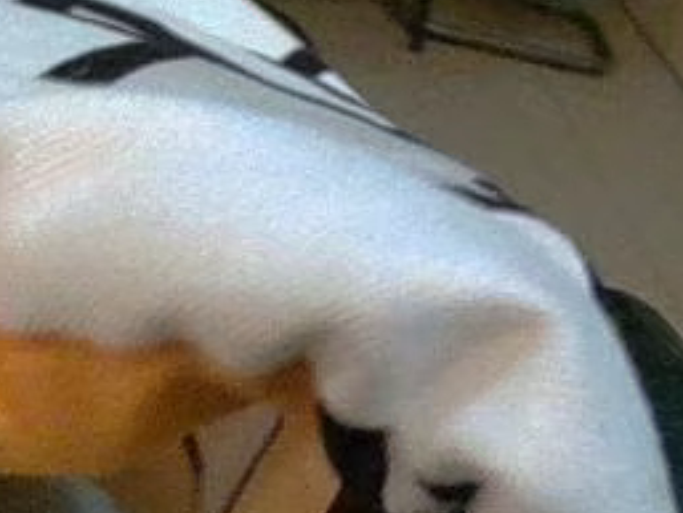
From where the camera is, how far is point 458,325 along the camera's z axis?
0.06m

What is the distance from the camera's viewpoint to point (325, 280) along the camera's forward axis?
0.06 m

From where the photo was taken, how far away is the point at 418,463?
6.1 cm

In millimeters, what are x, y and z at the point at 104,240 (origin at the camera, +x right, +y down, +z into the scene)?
(-13, -1, 63)

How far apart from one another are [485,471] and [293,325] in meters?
0.01

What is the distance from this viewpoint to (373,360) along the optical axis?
61 millimetres

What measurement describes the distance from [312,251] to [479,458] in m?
0.01

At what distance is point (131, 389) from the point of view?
0.221ft

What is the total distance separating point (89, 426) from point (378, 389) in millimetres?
20

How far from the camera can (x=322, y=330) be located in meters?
0.06

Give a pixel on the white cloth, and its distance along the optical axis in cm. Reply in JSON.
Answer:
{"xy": [378, 312], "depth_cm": 6.0}

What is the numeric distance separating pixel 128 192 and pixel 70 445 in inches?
0.73

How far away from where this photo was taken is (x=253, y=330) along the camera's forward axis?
0.06 meters

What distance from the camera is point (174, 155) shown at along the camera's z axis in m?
0.06

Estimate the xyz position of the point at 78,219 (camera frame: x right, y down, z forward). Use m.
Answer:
(-0.015, -0.002, 0.063)
